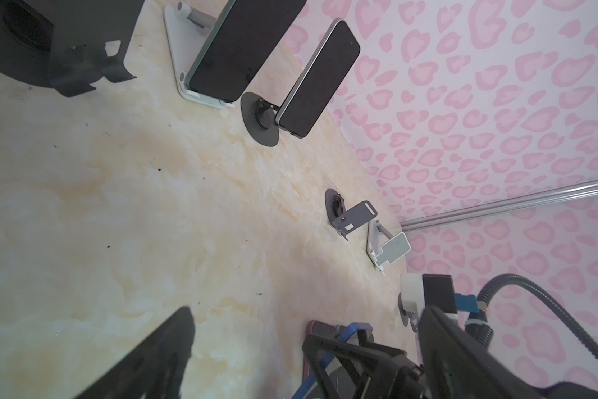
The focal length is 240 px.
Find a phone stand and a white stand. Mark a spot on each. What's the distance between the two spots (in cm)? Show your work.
Phone stand: pixel (349, 220), depth ≈ 47.4 cm
White stand: pixel (186, 33), depth ≈ 29.2 cm
Gap in the image plane ≈ 33.0 cm
Depth gap = 47.4 − 29.2 = 18.2 cm
Total distance = √(gap in the image plane² + depth gap²) = √(33.0² + 18.2²) = 37.7 cm
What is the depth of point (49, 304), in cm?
15.1
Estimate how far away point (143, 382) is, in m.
0.06
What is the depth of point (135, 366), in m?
0.06
